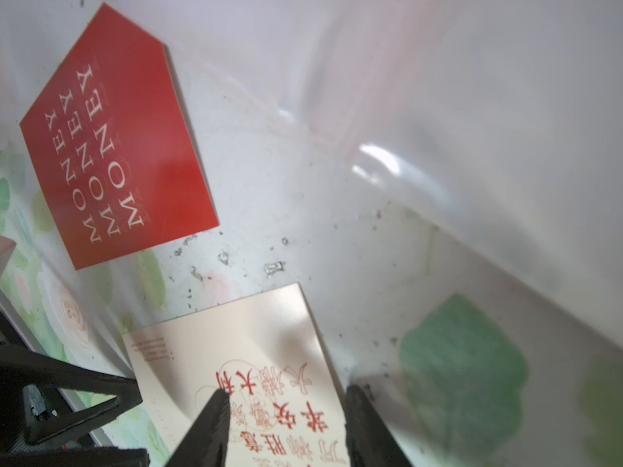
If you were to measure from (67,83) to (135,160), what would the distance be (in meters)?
0.058

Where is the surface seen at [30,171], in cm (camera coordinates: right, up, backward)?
(-19.4, 4.0, -16.8)

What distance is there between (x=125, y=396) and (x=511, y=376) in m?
0.214

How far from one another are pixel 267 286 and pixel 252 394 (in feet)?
0.191

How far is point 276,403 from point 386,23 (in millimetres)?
135

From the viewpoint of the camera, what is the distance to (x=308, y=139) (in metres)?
0.084

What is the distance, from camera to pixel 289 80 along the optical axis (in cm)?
8.1

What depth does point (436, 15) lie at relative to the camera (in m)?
0.063

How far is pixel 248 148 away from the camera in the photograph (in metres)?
0.094

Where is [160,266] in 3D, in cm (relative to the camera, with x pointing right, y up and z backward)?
(-7.9, -1.6, -13.2)

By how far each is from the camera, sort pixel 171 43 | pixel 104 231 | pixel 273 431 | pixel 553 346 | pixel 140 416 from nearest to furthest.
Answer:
pixel 553 346, pixel 171 43, pixel 273 431, pixel 104 231, pixel 140 416

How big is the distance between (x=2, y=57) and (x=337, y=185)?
8.76 inches

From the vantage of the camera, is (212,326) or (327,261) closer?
(327,261)

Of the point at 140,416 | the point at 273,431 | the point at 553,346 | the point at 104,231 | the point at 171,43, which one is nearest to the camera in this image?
the point at 553,346

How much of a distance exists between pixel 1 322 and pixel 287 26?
0.423 m

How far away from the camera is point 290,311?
0.104m

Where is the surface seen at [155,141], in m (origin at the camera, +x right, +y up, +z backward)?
(-0.068, 0.037, -0.111)

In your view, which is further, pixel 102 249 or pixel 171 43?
pixel 102 249

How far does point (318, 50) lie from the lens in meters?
0.075

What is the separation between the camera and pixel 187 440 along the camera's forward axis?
0.213 ft

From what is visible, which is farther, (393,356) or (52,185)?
(52,185)

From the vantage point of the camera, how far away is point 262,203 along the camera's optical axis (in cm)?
9.7

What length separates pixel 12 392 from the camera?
0.132 m
